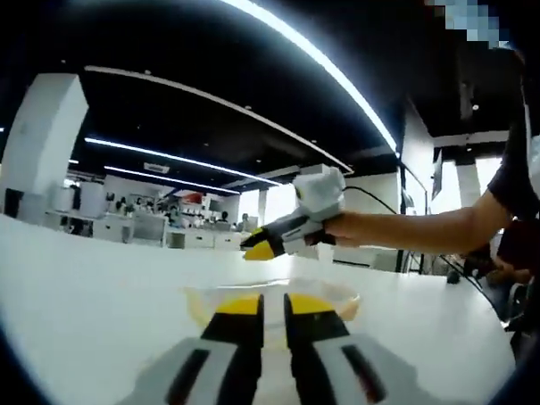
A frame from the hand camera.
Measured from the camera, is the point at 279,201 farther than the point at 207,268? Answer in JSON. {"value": true}
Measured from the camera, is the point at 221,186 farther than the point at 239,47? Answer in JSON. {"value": true}
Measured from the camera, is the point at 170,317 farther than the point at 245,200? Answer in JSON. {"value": false}
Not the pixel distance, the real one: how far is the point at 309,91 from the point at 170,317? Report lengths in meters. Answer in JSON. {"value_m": 2.56}
